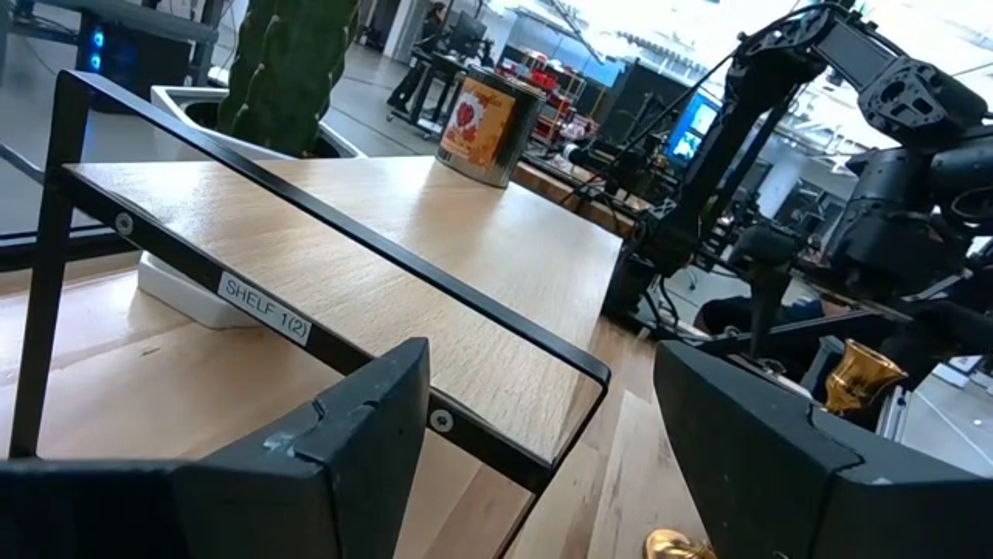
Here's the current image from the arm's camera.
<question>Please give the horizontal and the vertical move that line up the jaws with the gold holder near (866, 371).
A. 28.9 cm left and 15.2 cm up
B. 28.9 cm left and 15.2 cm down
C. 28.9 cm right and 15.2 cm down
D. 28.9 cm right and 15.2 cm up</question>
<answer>C. 28.9 cm right and 15.2 cm down</answer>
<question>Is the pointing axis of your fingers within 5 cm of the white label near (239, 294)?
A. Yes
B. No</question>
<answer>B. No</answer>
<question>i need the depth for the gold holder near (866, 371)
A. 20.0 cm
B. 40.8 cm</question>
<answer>B. 40.8 cm</answer>
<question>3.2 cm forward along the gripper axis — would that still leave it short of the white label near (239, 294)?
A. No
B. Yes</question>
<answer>B. Yes</answer>
